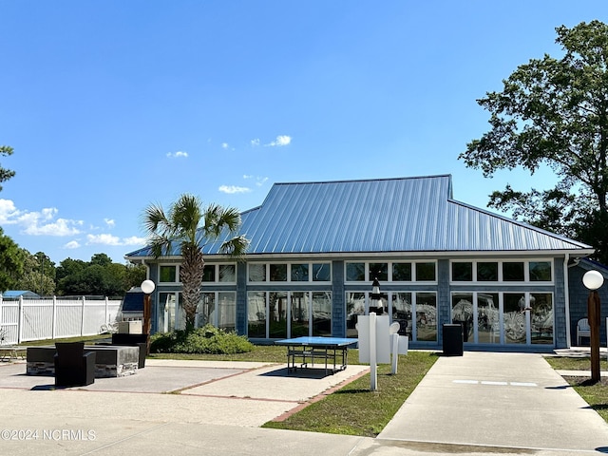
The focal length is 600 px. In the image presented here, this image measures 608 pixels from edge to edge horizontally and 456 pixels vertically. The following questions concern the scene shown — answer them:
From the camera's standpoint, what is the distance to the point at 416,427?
8.31 m

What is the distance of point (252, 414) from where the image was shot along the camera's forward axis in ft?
29.9

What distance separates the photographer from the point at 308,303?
24328mm

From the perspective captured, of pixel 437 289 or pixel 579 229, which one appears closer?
pixel 437 289

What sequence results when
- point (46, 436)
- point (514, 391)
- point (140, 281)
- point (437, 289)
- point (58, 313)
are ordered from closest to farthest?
1. point (46, 436)
2. point (514, 391)
3. point (437, 289)
4. point (58, 313)
5. point (140, 281)

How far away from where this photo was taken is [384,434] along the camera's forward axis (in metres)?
7.82

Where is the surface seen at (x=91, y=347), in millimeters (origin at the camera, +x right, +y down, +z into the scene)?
(-5088, 2857, 14438)

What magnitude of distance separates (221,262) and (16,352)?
28.2 feet

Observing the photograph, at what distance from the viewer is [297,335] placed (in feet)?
80.5

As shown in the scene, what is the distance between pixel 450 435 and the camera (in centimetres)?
783

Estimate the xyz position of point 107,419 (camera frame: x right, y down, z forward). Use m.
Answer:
(-2.82, 2.75, 8.66)

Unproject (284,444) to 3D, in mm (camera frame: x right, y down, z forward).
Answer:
(-233, 2588, 7215)

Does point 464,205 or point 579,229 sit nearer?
point 464,205

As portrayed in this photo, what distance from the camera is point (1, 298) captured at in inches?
989

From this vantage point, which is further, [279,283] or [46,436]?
[279,283]

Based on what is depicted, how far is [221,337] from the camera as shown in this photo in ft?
67.4

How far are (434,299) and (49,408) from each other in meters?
16.1

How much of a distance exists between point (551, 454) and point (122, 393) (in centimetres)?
753

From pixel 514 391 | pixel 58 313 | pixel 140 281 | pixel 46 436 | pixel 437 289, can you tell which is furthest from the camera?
pixel 140 281

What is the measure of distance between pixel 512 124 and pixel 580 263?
45.3 feet

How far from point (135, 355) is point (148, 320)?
4.98 meters

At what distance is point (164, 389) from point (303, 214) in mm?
16084

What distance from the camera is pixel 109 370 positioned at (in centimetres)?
1358
